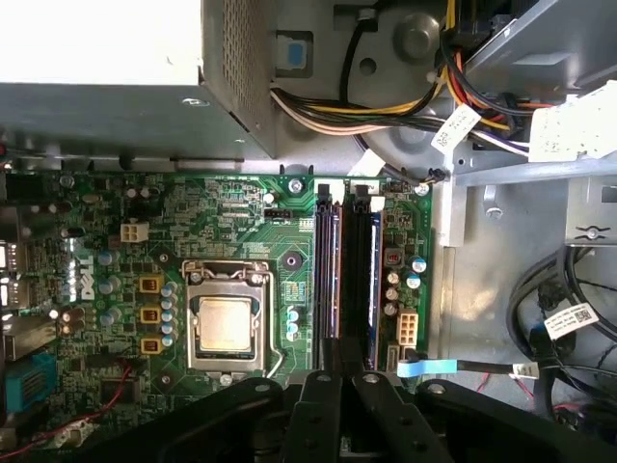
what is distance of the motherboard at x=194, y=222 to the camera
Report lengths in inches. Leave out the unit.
8.7

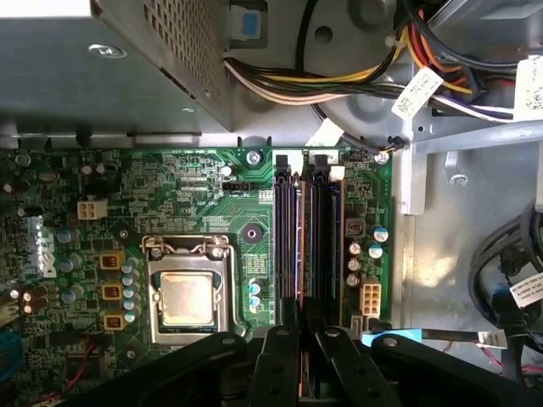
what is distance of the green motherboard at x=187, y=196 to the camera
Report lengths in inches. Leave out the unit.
7.6

